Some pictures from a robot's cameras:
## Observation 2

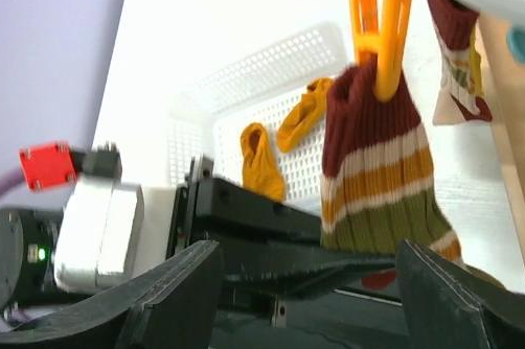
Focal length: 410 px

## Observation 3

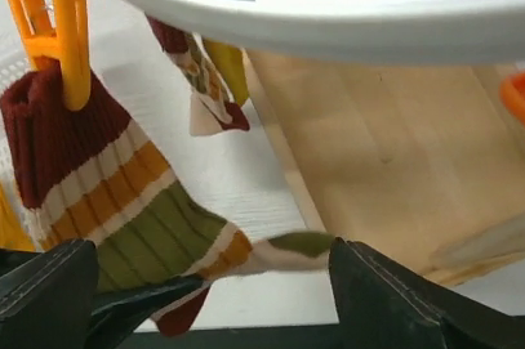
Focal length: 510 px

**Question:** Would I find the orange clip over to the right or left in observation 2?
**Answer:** right

